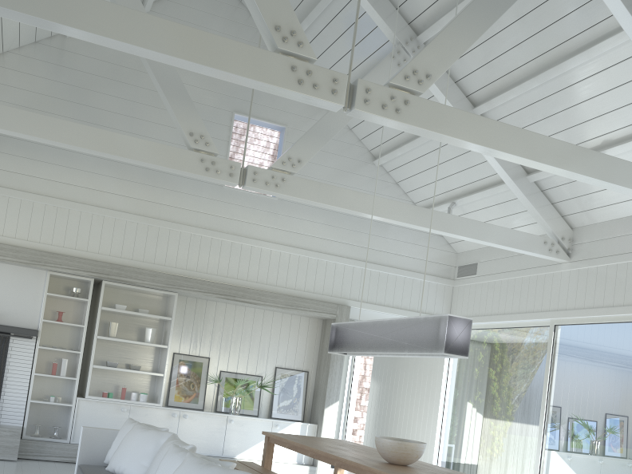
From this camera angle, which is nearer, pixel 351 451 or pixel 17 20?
pixel 17 20

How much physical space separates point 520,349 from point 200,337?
409cm

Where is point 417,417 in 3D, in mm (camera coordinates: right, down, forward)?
(1547, 2725, 10471)

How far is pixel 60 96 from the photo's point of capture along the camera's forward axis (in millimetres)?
8543

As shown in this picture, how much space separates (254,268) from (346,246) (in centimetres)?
139

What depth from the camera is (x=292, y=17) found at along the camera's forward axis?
184 inches

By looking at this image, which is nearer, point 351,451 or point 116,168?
point 351,451

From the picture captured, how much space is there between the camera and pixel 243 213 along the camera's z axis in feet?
30.4

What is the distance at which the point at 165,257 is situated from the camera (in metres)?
8.76

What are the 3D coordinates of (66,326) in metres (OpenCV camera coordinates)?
(-3.09, 1.10, 8.53)

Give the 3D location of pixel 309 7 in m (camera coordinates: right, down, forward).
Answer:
(-0.09, -2.69, 8.83)

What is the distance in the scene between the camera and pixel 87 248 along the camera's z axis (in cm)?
840

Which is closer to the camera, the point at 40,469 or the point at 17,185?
the point at 40,469

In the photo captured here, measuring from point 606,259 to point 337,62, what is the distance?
3.99 metres

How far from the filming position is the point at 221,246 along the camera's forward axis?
9.07m

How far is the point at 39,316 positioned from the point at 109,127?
245 centimetres

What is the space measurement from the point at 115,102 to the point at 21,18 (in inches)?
189

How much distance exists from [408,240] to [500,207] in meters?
1.56

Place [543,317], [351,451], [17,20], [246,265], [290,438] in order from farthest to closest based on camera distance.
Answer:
[246,265]
[543,317]
[290,438]
[351,451]
[17,20]

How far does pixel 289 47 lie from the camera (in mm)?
4639

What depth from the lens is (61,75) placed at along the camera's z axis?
8.59 metres

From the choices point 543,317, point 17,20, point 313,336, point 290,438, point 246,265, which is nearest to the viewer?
point 17,20

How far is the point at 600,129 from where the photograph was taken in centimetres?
716
